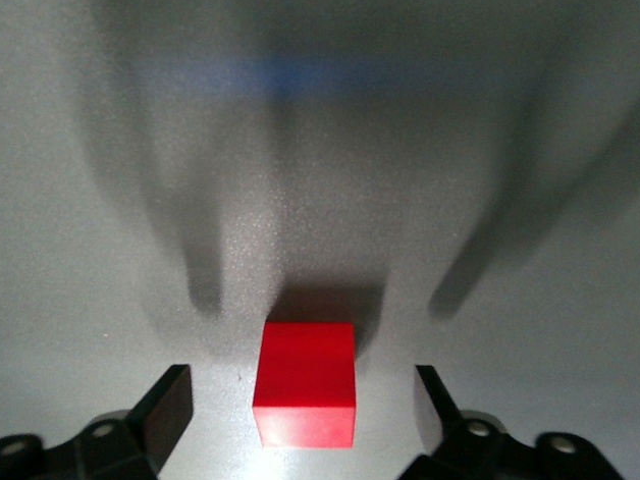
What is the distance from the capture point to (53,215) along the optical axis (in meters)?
0.120

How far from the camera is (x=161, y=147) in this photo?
10.4 centimetres

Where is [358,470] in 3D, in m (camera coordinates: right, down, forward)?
(0.025, 0.153, 0.259)

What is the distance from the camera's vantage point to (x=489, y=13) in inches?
3.21

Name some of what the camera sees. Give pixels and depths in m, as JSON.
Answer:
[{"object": "red cube", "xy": [307, 383], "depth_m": 0.133}]

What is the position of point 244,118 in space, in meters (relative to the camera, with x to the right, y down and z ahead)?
(-0.019, -0.030, 0.098)

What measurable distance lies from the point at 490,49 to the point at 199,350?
15.0 cm

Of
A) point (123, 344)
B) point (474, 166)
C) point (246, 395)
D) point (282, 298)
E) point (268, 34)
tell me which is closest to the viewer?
point (268, 34)

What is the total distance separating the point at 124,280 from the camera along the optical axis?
13.9 centimetres

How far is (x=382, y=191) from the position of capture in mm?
111

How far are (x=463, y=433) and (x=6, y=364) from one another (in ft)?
0.644

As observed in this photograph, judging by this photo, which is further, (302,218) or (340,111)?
(302,218)

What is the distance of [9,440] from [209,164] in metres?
0.086

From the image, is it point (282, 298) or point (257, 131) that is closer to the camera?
point (257, 131)

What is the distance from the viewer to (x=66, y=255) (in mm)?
132

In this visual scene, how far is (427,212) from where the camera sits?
116mm

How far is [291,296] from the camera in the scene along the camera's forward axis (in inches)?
5.61

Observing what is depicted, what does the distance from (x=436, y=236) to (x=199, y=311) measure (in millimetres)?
91
